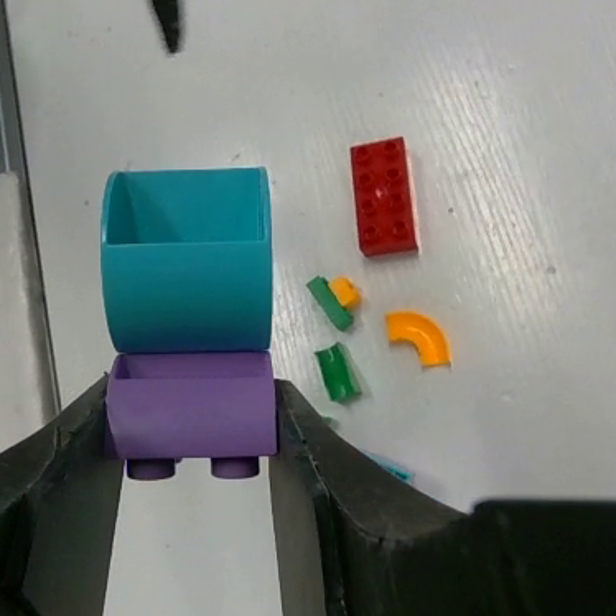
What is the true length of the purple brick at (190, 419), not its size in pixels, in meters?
Approximately 0.031 meters.
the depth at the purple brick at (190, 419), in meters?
Approximately 0.117 meters.
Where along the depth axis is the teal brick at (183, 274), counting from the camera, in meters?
Approximately 0.119 meters.
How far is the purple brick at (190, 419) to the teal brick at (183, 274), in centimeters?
Approximately 2.6 centimeters.
